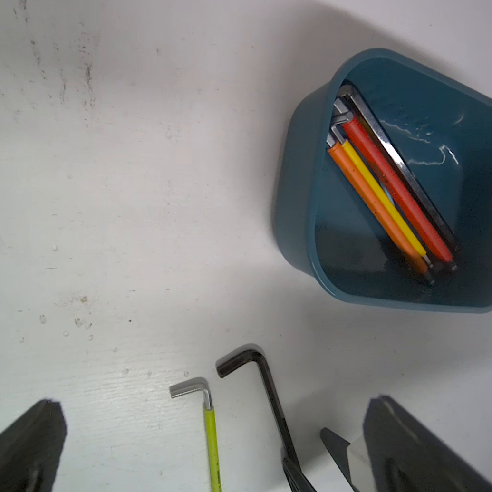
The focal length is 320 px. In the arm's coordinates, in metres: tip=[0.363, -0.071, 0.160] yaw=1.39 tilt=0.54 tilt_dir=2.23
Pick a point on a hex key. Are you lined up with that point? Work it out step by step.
Hex key: pixel (248, 355)
Where the gripper would land: (141, 289)
Gap right in the picture ≈ 0.087 m
Gap up in the picture ≈ -0.061 m
Picture right, in the arm's axes = (cos(yaw), sin(yaw)) = (cos(1.39), sin(1.39)) = (0.180, 0.984)
Picture up, in the arm's axes = (-sin(yaw), cos(yaw)) = (-0.984, 0.180)
Move = gap right × picture right + gap up × picture up = 0.087 × (0.180, 0.984) + (-0.061) × (-0.984, 0.180) = (0.076, 0.075) m
Target = tip + move = (0.363, -0.071) + (0.076, 0.075) = (0.439, 0.004) m
Length of the move = √(0.076² + 0.075²) = 0.107 m
Lined up (within 0.02 m)? 0.107 ≥ 0.02, so no
